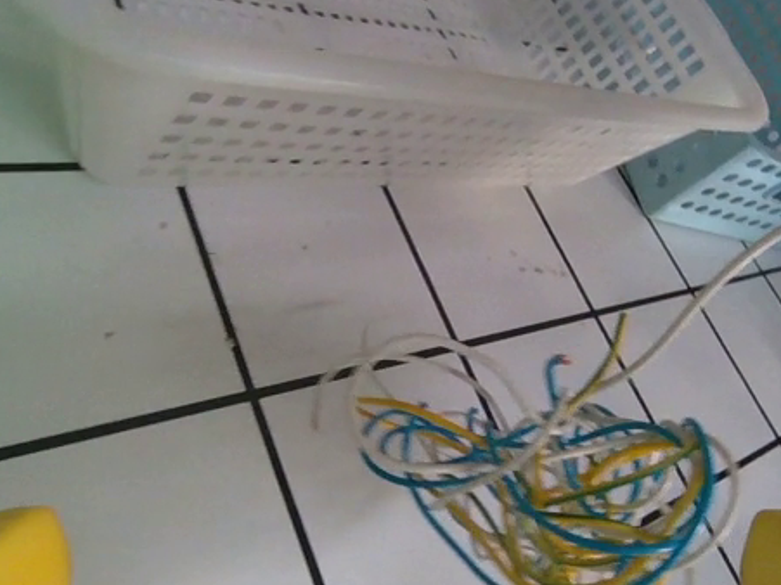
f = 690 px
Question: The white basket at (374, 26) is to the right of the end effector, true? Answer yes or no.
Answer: No

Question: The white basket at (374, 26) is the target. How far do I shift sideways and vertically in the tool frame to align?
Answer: Left by 1.4 centimeters; up by 3.6 centimeters

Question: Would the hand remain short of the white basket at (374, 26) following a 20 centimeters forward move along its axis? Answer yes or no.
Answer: Yes

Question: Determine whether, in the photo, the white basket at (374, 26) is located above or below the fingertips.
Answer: Above

